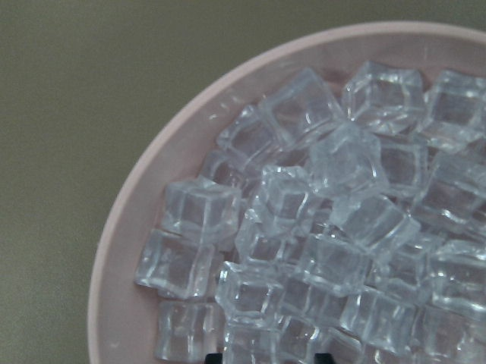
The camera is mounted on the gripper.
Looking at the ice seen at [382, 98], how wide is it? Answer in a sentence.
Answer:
The breadth of the ice seen at [382, 98] is about 1.3 inches.
